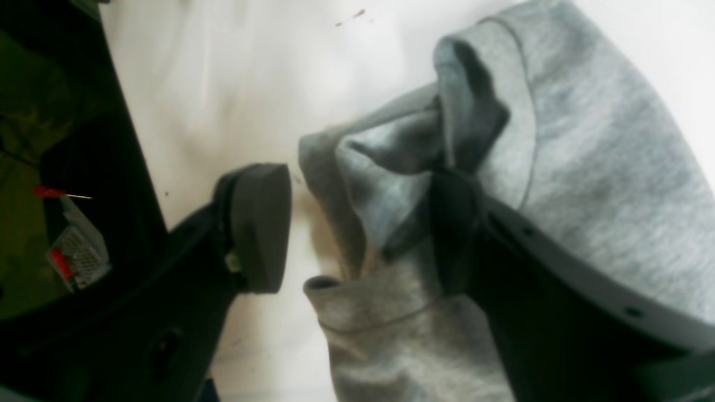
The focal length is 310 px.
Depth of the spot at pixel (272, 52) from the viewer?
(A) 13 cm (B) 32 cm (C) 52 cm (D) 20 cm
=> D
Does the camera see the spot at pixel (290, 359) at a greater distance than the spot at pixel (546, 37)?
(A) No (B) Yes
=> B
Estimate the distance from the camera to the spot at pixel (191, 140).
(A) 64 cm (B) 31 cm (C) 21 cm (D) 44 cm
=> C
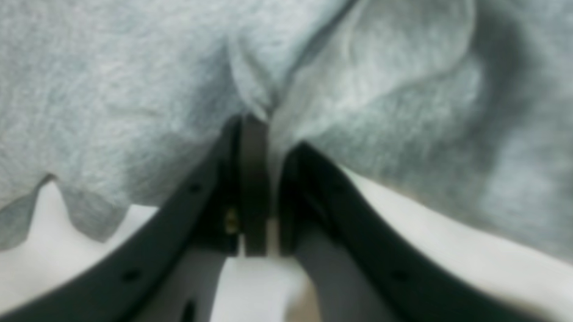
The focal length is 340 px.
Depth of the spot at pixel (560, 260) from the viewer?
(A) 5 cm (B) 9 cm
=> B
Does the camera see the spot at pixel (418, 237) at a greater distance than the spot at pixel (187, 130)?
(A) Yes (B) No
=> B
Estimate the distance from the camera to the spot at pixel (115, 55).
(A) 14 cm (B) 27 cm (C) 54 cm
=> A
